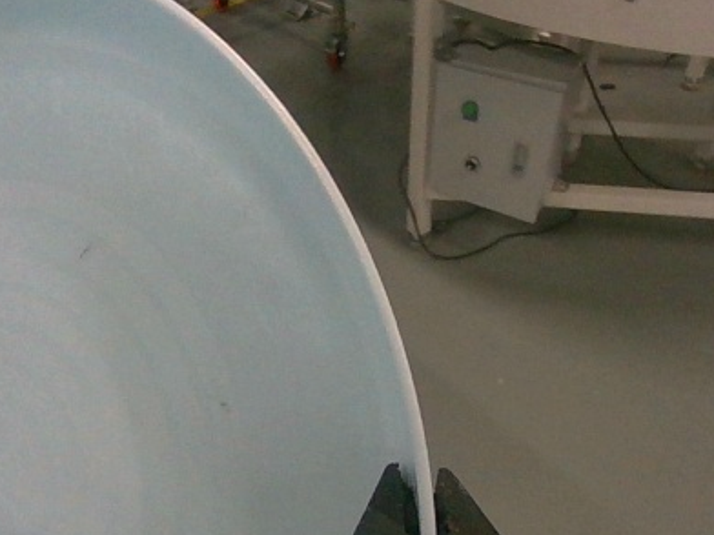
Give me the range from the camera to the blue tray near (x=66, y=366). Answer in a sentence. The blue tray near (x=66, y=366) has a depth from the camera of 12.8 cm.
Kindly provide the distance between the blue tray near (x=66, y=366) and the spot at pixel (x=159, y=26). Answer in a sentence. The estimated distance from the spot at pixel (x=159, y=26) to the blue tray near (x=66, y=366) is 6.2 cm.
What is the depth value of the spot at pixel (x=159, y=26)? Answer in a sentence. The distance between the lens and the spot at pixel (x=159, y=26) is 10.3 cm.
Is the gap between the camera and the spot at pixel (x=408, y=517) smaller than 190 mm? yep
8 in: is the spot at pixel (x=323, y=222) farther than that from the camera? nope
